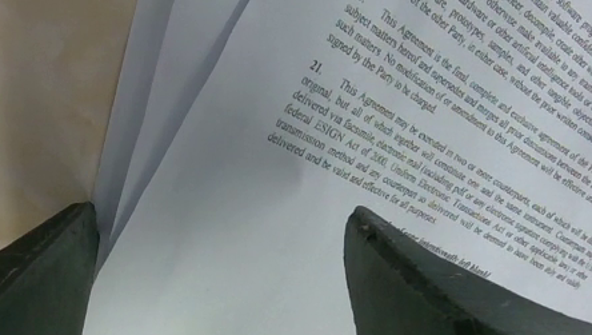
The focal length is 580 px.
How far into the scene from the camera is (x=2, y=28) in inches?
4.64

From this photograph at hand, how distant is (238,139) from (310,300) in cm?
6.7

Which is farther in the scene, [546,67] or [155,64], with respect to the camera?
[546,67]

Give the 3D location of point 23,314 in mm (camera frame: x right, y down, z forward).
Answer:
(-46, 25, 92)

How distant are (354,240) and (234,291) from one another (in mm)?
55

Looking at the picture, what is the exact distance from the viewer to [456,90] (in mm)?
187

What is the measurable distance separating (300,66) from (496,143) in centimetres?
8.4

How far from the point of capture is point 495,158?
208 millimetres

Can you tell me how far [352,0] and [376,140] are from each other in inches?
1.75

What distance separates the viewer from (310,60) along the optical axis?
0.518ft

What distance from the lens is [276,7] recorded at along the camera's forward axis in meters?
0.147

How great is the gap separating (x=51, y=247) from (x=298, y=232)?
87 millimetres

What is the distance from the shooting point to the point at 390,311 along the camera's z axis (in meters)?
0.112

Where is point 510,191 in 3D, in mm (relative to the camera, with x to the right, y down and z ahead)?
(75, 8, 219)

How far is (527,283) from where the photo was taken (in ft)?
0.806

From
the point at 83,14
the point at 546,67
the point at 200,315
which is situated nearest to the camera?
the point at 83,14

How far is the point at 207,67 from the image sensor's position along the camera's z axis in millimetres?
145

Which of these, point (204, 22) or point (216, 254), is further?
point (216, 254)

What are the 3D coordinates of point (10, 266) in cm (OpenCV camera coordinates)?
(-5.0, 1.7, 9.5)

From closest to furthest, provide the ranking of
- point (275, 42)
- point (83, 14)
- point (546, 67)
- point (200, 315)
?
point (83, 14), point (275, 42), point (200, 315), point (546, 67)

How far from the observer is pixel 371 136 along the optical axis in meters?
0.179

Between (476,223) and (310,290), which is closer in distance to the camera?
(310,290)

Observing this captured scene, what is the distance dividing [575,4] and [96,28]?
15.2cm
